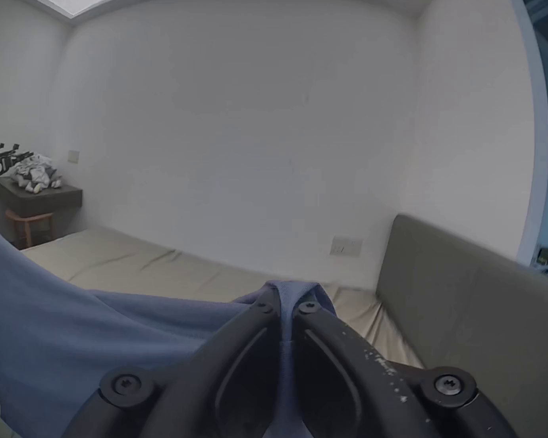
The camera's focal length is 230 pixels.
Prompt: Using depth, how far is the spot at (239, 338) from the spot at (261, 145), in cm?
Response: Approximately 121.8 cm

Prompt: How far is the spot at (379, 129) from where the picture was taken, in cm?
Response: Approximately 111.4 cm

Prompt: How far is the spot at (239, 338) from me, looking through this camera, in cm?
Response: Approximately 7.3 cm

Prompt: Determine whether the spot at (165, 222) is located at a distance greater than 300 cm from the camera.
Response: No

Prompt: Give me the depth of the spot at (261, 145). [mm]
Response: Approximately 1203 mm

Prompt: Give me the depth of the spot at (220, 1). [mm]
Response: Approximately 1021 mm

